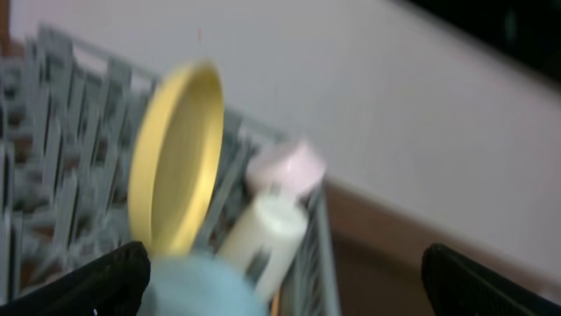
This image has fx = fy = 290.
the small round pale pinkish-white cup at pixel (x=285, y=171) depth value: 37 cm
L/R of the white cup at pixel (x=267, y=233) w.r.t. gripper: Left
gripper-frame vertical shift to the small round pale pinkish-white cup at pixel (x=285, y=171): Down: 10 cm
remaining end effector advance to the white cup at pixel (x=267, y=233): 13 cm
